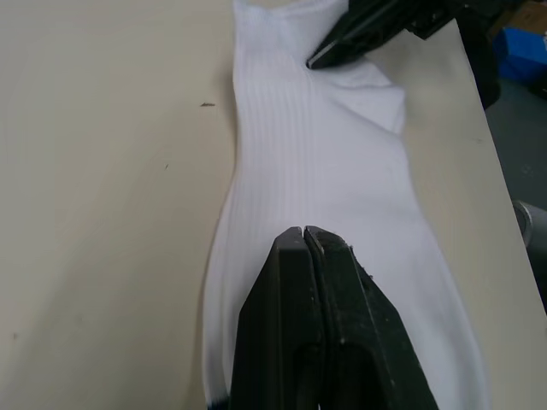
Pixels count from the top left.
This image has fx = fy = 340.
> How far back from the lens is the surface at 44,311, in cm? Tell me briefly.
The surface at 44,311 is at a depth of 9.9 cm.
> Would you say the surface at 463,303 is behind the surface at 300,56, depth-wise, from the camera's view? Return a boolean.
False
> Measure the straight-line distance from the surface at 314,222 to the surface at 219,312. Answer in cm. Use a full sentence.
Measured in 3D, the distance from the surface at 314,222 to the surface at 219,312 is 4.5 cm.
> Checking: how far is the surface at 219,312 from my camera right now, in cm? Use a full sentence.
The camera is separated from the surface at 219,312 by 9.0 cm.
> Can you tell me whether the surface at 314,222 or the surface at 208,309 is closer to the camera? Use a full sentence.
Out of the surface at 314,222 and the surface at 208,309, closest to the camera is the surface at 208,309.
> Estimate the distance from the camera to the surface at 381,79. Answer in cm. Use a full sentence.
From the viewpoint of this photo, the surface at 381,79 is 17.7 cm away.
